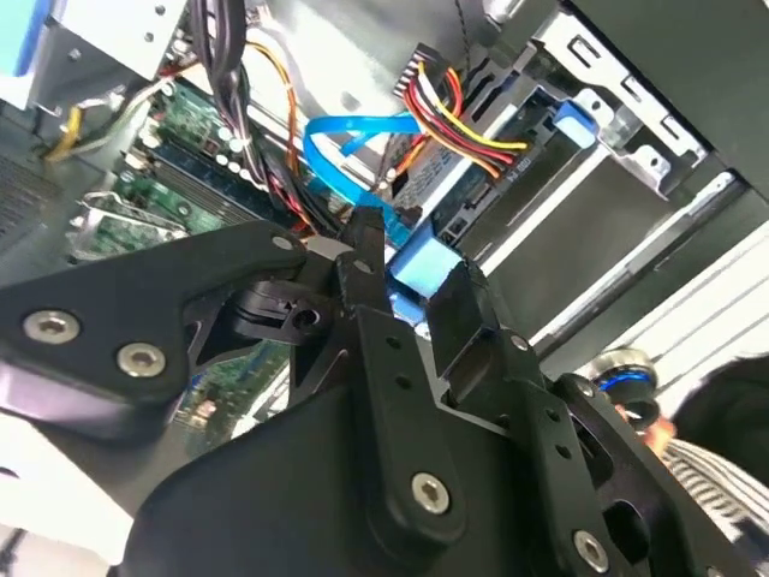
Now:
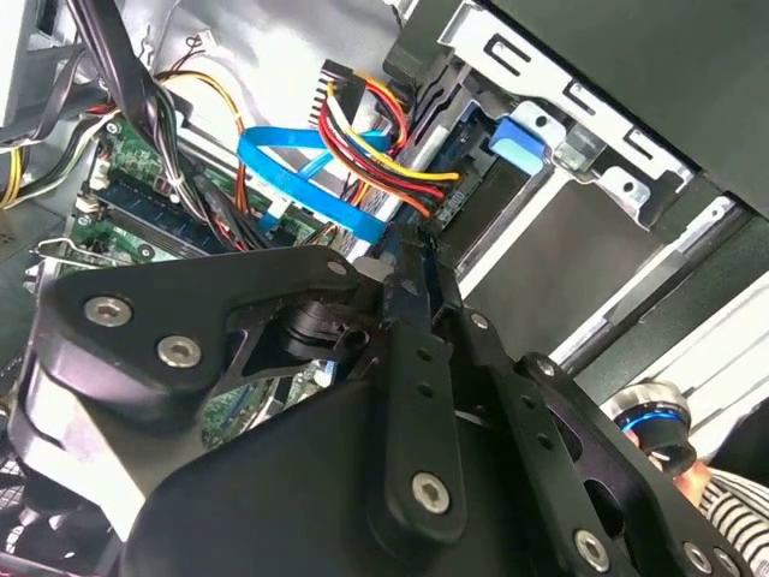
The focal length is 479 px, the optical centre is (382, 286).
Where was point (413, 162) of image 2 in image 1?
[485, 132]
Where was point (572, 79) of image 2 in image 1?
[629, 74]
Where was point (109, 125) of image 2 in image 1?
[166, 87]
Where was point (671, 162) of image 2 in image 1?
[692, 143]
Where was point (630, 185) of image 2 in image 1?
[655, 161]
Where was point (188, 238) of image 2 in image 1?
[232, 196]
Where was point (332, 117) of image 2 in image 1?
[421, 90]
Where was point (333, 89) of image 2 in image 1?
[424, 68]
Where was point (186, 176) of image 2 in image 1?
[253, 137]
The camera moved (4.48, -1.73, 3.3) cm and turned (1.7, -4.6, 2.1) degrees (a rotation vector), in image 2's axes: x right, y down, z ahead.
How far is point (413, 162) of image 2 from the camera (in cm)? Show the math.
Same point in image 1: (485, 132)
Lens distortion: small
With the camera's turn undone = (485, 132) rotated by (-1.7, 4.6, -2.1) degrees = (519, 140)
Disparity in x = 519 - 413 = 106 px
Pixels from centre = 519 - 382 = 137 px
Depth = (focal length * move right - pixels from centre * move ahead) / disparity = (479 * 4.48 - 137 * 3.3) / 106 = (2145.92 - 452.1) / 106 = 1693.82 / 106 = 16.0 cm
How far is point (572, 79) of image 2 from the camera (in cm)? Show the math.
Same point in image 1: (629, 74)
Lens distortion: small
With the camera's turn undone = (629, 74) rotated by (-1.7, 4.6, -2.1) degrees = (668, 72)
Disparity in x = 668 - 572 = 96 px
Pixels from centre = 668 - 382 = 286 px
Depth = (focal length * move right - pixels from centre * move ahead) / disparity = (479 * 4.48 - 286 * 3.3) / 96 = (2145.92 - 943.8) / 96 = 1202.12 / 96 = 12.5 cm
